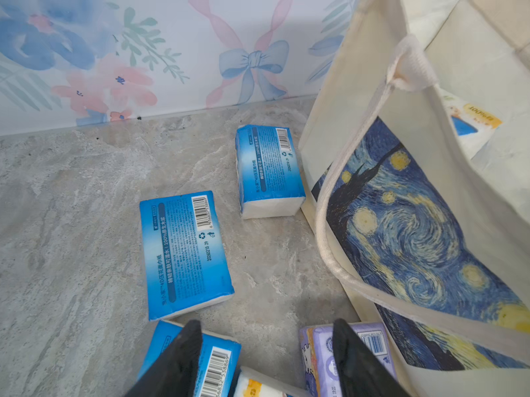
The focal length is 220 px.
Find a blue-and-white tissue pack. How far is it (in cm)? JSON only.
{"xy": [271, 188], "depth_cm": 31.5}
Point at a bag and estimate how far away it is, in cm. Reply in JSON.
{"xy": [428, 245], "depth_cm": 21.1}
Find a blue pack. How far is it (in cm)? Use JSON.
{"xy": [220, 349], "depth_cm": 22.4}
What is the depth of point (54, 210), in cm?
31.7
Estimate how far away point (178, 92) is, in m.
0.422
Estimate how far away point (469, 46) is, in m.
0.232
